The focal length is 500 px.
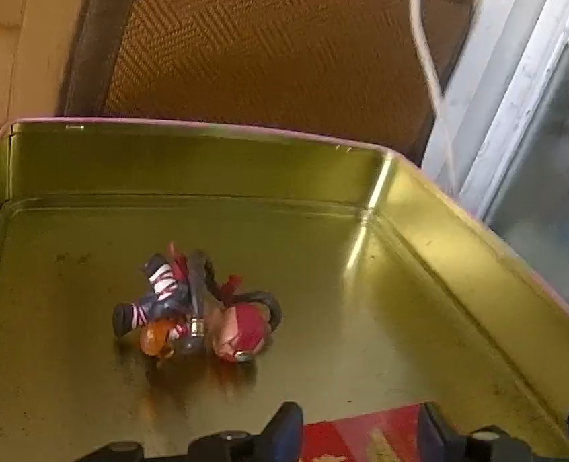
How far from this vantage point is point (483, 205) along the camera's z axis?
565 mm

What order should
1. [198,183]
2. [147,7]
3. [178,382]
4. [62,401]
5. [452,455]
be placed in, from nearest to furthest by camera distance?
[452,455] → [62,401] → [178,382] → [147,7] → [198,183]

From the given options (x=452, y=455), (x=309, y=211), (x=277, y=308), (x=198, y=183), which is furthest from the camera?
(x=309, y=211)

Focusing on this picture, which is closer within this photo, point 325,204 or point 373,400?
point 373,400

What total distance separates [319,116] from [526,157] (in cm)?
24.7

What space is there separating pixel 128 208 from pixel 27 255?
0.090 m

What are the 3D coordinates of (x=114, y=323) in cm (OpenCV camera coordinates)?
(-8.4, 4.2, 23.7)

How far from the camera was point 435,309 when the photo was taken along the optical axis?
0.342 m

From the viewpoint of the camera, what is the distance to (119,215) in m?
0.338

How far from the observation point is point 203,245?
334 millimetres

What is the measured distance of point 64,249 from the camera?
0.291 meters

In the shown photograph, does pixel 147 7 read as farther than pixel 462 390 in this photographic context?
Yes

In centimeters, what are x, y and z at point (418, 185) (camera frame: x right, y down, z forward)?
(10.3, -3.6, 38.8)

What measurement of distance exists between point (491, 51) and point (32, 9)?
443 mm

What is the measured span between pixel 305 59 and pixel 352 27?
5.0 centimetres

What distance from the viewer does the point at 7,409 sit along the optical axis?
0.184m

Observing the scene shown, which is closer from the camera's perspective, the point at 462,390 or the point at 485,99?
the point at 462,390

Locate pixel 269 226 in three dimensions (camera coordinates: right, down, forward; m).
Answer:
(-0.011, -0.004, 0.382)

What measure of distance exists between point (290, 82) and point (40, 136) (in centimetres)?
20.6

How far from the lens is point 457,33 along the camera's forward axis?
481 millimetres

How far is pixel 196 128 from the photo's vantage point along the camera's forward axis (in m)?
0.343

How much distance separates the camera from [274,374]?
247 mm

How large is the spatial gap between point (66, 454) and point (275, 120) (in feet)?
1.051
